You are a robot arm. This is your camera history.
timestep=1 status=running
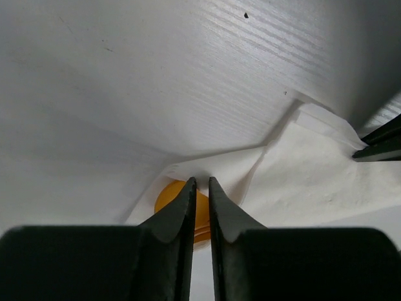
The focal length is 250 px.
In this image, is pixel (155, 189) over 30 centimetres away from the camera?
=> No
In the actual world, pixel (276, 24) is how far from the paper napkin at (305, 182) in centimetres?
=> 10.5
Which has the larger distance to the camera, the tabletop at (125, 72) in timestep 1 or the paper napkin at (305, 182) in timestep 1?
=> paper napkin
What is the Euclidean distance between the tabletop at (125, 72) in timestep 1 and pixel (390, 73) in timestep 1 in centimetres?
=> 14.7
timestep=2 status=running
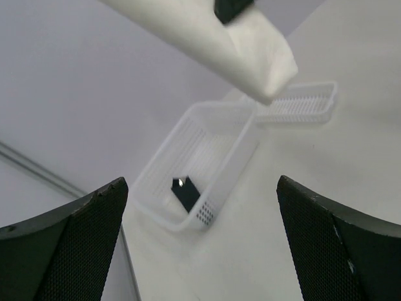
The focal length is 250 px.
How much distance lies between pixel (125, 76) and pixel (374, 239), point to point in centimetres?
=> 75.6
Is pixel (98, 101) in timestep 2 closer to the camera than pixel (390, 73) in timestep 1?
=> No
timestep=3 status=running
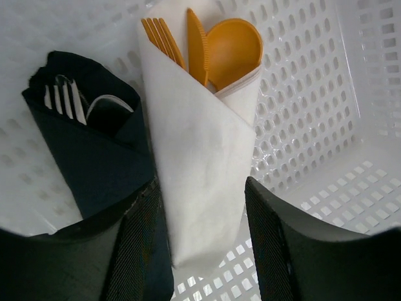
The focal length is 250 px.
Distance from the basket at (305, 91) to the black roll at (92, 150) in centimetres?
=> 16.9
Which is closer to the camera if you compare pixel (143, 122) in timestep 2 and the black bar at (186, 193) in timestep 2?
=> black bar at (186, 193) in timestep 2
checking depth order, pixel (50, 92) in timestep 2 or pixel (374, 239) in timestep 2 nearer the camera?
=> pixel (374, 239) in timestep 2
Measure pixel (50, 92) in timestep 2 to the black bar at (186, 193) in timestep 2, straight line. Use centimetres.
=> 44.7
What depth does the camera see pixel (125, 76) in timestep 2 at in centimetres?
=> 73.1
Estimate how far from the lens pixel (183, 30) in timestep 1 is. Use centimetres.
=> 11.7
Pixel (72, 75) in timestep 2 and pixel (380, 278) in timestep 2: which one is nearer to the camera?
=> pixel (380, 278) in timestep 2
